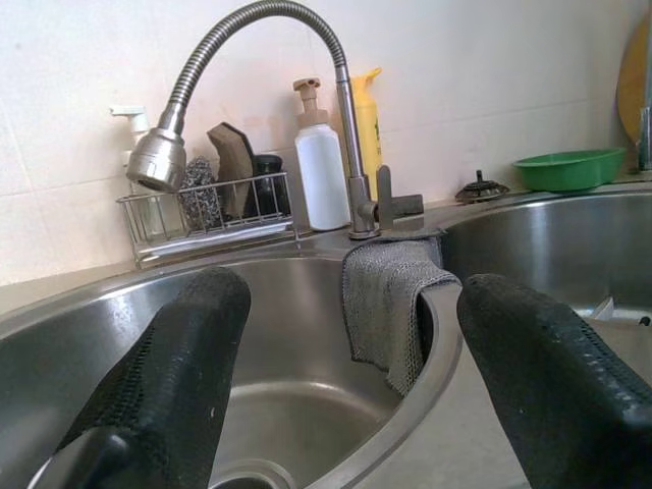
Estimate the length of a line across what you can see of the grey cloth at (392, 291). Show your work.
Real size: about 14.7 cm
Edge pixels: (363, 361), (417, 232)
Size in pixels = sqrt((417 - 363)^2 + (361 - 232)^2) = 140 px
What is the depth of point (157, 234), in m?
0.508
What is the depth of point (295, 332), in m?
0.473
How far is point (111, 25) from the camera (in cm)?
49.6
